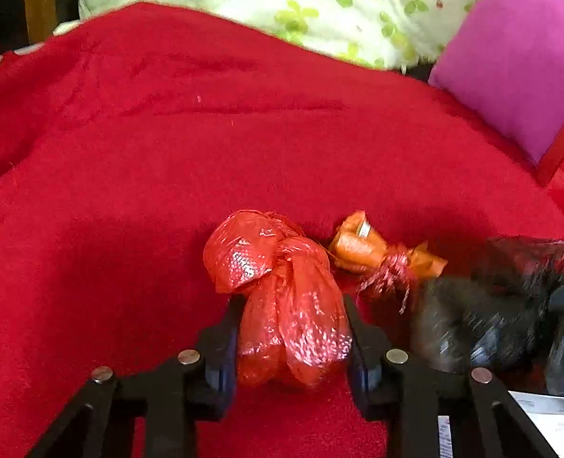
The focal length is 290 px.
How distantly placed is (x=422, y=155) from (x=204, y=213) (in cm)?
21.6

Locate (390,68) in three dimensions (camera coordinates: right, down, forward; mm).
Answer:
(256, -382, 579)

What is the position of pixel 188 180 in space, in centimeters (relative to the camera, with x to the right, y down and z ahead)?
(-6.8, -3.5, 20.1)

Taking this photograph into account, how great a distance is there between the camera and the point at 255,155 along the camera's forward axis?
0.742 ft

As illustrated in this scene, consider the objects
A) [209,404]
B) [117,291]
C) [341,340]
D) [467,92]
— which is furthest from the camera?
[467,92]

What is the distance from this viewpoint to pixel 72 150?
0.686 feet

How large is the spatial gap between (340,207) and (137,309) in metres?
0.146

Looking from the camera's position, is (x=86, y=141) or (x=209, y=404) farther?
(x=86, y=141)

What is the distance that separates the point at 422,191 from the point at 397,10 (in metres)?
0.644

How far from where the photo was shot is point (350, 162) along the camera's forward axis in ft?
0.772

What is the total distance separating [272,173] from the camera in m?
0.215

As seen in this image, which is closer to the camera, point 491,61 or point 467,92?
point 491,61

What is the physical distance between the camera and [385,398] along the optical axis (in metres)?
0.065

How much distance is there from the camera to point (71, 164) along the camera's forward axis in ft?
0.651

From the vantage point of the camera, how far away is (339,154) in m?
0.241

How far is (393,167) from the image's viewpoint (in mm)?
240

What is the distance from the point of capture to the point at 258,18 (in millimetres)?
471

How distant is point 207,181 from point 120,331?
0.119 metres

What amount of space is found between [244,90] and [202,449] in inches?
12.61

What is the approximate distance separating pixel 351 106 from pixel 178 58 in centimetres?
22.4

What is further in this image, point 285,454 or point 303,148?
point 303,148

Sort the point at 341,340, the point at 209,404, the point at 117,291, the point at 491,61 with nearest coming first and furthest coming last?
the point at 209,404 < the point at 341,340 < the point at 117,291 < the point at 491,61

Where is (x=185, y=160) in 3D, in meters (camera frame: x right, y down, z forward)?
(-0.075, -0.053, 0.214)
